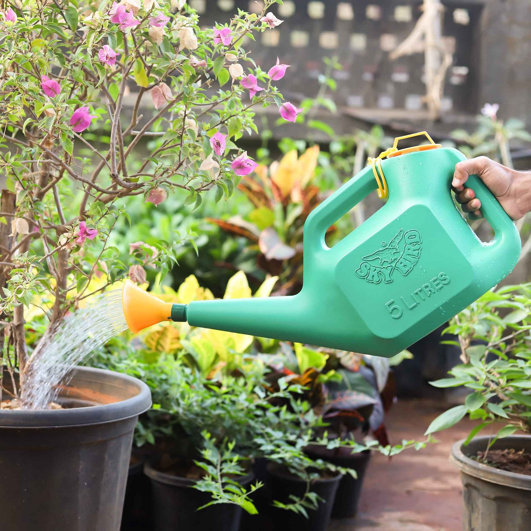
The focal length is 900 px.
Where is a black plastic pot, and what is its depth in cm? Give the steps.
Pixel: (347, 480)
Edges: (338, 448), (353, 515)
Span in the image = sqrt((353 - 338)^2 + (515 - 448)^2) = 69 px
True span: about 15.5 cm
Depth = focal length * true span / span in the image = 900 * 15.5 / 69 = 202.2 cm
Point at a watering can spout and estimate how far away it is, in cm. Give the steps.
Pixel: (217, 314)
Edges: (123, 306), (305, 326)
Span in the image = sqrt((305 - 123)^2 + (326 - 306)^2) = 183 px
True span: about 25.1 cm
Depth = focal length * true span / span in the image = 900 * 25.1 / 183 = 123.4 cm
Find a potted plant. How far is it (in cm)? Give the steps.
Pixel: (342, 406)
Edges: (326, 349), (354, 513)
Span in the image = sqrt((354 - 326)^2 + (513 - 349)^2) = 166 px
True span: about 37.5 cm
Depth = focal length * true span / span in the image = 900 * 37.5 / 166 = 203.3 cm
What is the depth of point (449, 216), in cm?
121.4
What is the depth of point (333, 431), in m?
1.98
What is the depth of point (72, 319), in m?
1.50
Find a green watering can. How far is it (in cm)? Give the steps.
Pixel: (372, 264)
Edges: (133, 330), (505, 214)
Span in the image = sqrt((505 - 133)^2 + (330 - 214)^2) = 390 px
True span: about 52.8 cm
Depth = focal length * true span / span in the image = 900 * 52.8 / 390 = 121.8 cm
